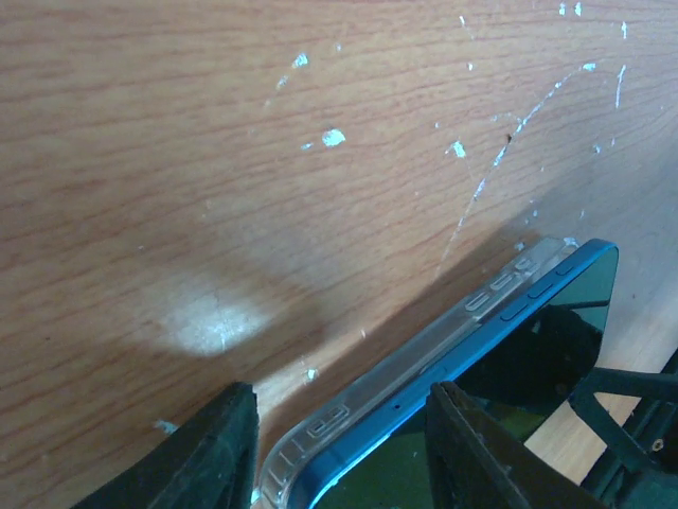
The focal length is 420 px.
Q: Before grasping the phone, should you move the gripper right?
A: Yes.
Q: Along the gripper's pointing direction, would the phone lie beyond a 10 millimeters advance?
A: Yes.
